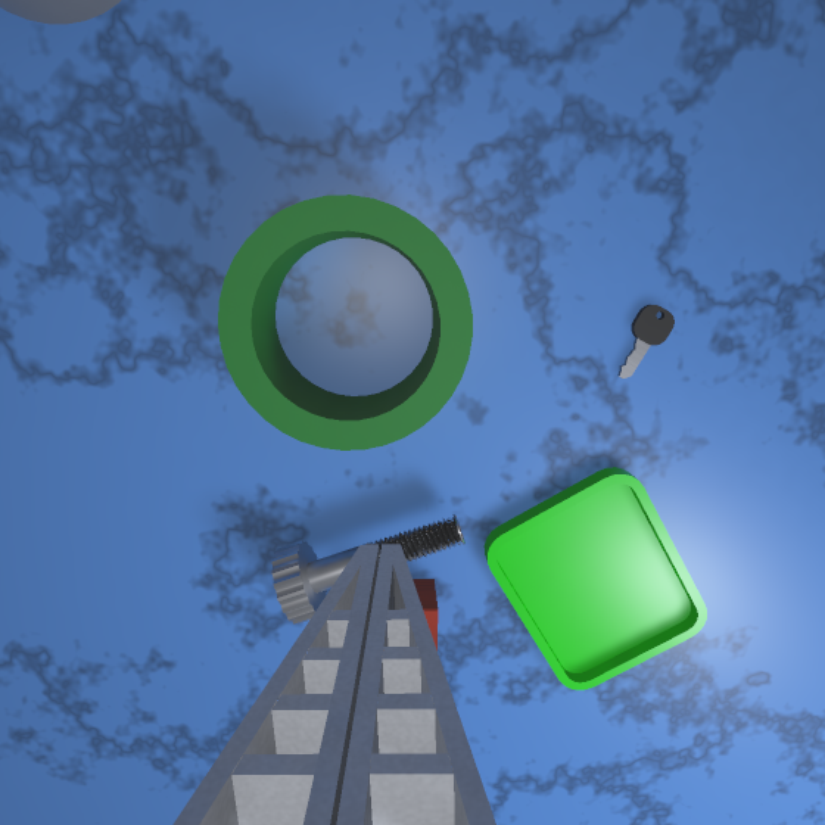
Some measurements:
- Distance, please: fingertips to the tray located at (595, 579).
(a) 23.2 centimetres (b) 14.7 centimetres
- (a)
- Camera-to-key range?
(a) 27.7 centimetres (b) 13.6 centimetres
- (a)
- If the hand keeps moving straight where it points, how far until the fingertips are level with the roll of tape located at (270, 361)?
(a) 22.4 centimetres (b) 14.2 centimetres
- (b)
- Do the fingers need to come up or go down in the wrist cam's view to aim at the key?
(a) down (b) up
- (b)
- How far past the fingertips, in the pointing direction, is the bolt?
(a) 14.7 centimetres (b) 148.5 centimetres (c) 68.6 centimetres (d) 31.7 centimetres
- (a)
